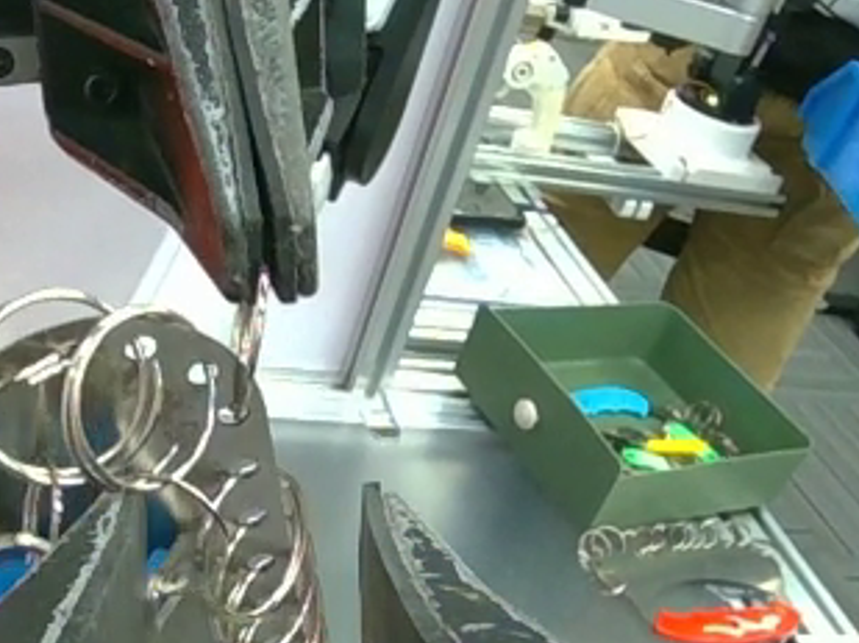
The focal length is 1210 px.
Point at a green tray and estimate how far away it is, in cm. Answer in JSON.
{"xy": [612, 494], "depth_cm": 80.1}
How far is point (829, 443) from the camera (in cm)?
265.7
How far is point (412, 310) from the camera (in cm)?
87.5
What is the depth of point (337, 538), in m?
0.767
